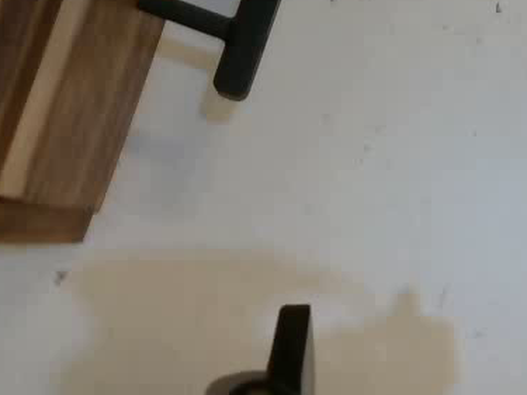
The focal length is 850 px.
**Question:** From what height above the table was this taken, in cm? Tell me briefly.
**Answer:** The camera is 41.8cm above the table.

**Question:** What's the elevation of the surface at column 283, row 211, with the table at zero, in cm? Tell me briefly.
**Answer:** The surface at column 283, row 211 is 0.0cm above the table.

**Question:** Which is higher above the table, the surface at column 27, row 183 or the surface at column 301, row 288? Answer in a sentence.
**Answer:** Of the surface at column 27, row 183 and the surface at column 301, row 288, the surface at column 27, row 183 is higher.

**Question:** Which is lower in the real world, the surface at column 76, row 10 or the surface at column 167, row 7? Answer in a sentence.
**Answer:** Of the surface at column 76, row 10 and the surface at column 167, row 7, the surface at column 167, row 7 is lower.

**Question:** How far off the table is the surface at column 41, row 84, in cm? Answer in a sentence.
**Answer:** Relative to the table, the height of the surface at column 41, row 84 is 12.3cm.

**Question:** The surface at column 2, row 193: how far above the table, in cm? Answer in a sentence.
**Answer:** Measured up from the table, the surface at column 2, row 193 is at 11.8cm.

